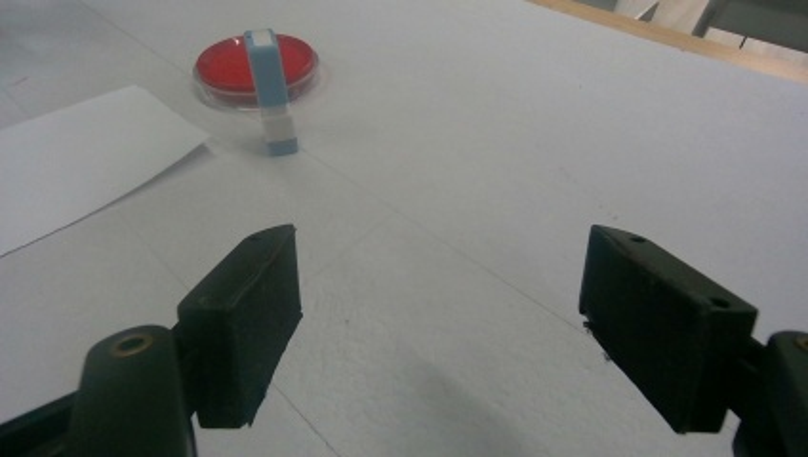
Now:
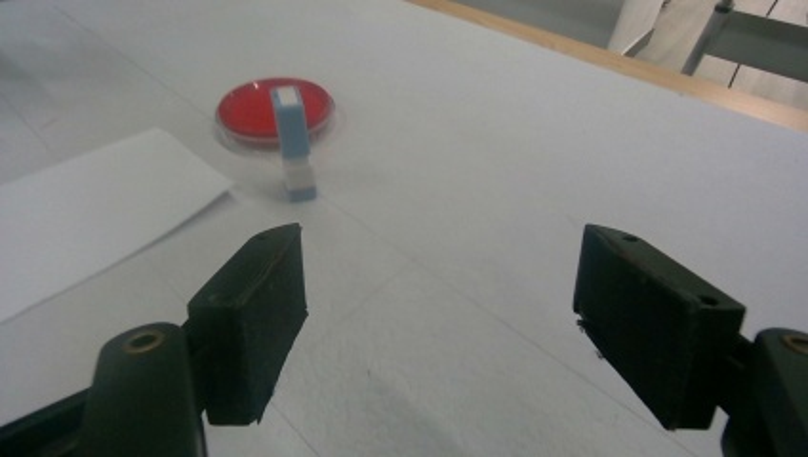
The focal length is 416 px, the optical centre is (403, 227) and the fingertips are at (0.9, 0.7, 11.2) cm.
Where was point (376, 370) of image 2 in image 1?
[354, 319]
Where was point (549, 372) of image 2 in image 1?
[537, 320]
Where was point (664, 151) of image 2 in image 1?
[664, 105]
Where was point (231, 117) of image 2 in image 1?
[210, 72]
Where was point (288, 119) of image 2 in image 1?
[260, 62]
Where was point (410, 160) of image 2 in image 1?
[397, 115]
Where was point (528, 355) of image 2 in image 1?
[516, 303]
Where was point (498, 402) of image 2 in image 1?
[482, 350]
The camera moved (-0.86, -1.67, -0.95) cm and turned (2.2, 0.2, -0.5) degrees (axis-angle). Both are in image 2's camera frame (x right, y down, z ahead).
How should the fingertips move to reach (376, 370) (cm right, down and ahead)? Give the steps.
Same point in image 1: (354, 319)
Lens distortion: small
Corrected for the turn = (354, 319) rotated by (-2.2, -0.2, 0.5) degrees = (351, 336)
Parallax in y = 336 - 370 = -34 px
Pixels from centre = 336 - 227 = 109 px
Depth = (focal length · move down - pixels from centre · move ahead) / parallax = (416 · (-1.67) - 109 · (-0.95)) / (-34) = (-694.72 - (-103.55)) / (-34) = -591.17 / (-34) = 17.4 cm
Right of the camera = (x - centre x) · depth / focal length = (376 - 403) · 17.4 / 416 = -1.1 cm
Down from the camera = (y - centre y) · depth / focal length = (370 - 227) · 17.4 / 416 = 6.0 cm
Offset = (right, down, depth) - fingertips = (-1.1, 6.0, 17.4) - (0.9, 0.7, 11.2) = (-2.0, 5.3, 6.2) cm
If I closed now, would that point be between the fingertips? no
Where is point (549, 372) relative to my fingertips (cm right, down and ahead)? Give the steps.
Same point in image 1: (537, 320)
Lens distortion: small
Corrected for the turn = (537, 320) rotated by (-2.2, -0.2, 0.5) degrees = (536, 338)
Parallax in y = 338 - 372 = -34 px
Pixels from centre = 338 - 227 = 111 px
Depth = (focal length · move down - pixels from centre · move ahead) / parallax = (416 · (-1.67) - 111 · (-0.95)) / (-34) = (-694.72 - (-105.45)) / (-34) = -589.27 / (-34) = 17.3 cm
Right of the camera = (x - centre x) · depth / focal length = (549 - 403) · 17.3 / 416 = 6.1 cm
Down from the camera = (y - centre y) · depth / focal length = (372 - 227) · 17.3 / 416 = 6.0 cm
Offset = (right, down, depth) - fingertips = (6.1, 6.0, 17.3) - (0.9, 0.7, 11.2) = (5.2, 5.3, 6.1) cm
If I closed now, would that point be between the fingertips? no
